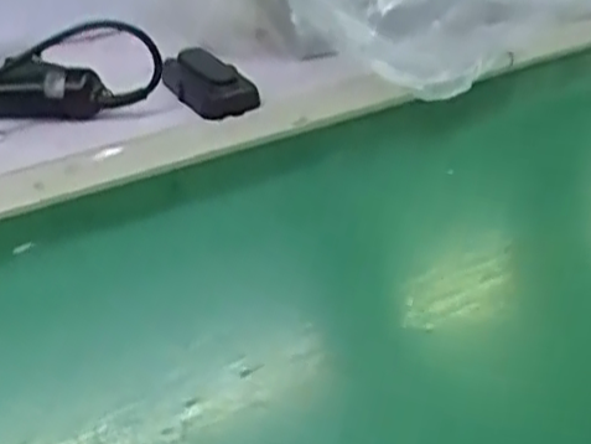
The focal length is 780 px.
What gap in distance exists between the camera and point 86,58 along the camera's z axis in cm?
65.5

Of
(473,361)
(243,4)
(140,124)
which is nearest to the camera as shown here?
(140,124)

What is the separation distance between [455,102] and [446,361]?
511mm

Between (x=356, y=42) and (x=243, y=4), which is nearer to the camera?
(x=356, y=42)

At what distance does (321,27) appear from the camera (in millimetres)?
669

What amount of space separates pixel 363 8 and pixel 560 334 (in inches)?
18.87

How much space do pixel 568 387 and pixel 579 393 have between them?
0.020 meters

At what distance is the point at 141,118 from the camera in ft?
2.005

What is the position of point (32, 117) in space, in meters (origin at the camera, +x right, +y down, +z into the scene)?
(-0.209, -0.083, 0.617)

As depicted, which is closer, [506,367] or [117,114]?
[117,114]

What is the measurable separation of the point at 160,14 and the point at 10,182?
30.0 cm

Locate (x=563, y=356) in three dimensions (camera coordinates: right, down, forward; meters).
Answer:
(0.345, 0.173, 1.013)

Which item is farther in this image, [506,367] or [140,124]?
[506,367]

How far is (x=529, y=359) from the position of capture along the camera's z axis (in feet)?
3.324

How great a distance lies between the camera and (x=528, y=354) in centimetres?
100.5

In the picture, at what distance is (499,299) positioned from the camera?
0.910 metres

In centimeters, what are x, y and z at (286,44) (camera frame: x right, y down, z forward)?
(-0.8, -17.1, 75.2)

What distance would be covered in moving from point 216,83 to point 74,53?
131 millimetres

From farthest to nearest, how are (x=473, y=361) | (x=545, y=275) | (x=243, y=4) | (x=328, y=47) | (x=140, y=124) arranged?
(x=473, y=361) → (x=545, y=275) → (x=243, y=4) → (x=328, y=47) → (x=140, y=124)

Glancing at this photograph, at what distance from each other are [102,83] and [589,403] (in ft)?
2.622

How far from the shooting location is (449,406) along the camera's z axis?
1.073 metres

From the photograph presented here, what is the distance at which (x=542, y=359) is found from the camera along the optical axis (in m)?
1.012

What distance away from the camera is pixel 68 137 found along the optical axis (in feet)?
1.981
